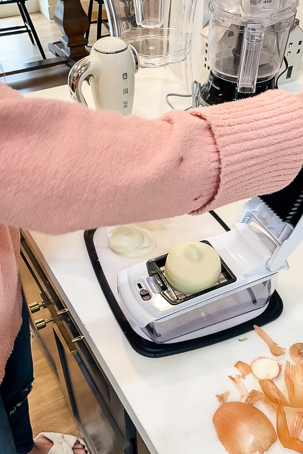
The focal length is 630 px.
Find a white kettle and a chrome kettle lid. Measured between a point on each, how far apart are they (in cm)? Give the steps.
White kettle: pixel (107, 75), depth: about 150.8 cm
Chrome kettle lid: pixel (109, 45), depth: about 148.8 cm
Difference across the image: about 6.6 cm
Depth difference = 150.8 - 148.8 = 2.0 cm
Total distance = sqrt(difference across the image^2 + depth difference^2) = sqrt(6.6^2 + 2.0^2) = 6.9 cm
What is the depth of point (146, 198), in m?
0.971
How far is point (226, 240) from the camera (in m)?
1.228
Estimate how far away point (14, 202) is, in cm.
93.2
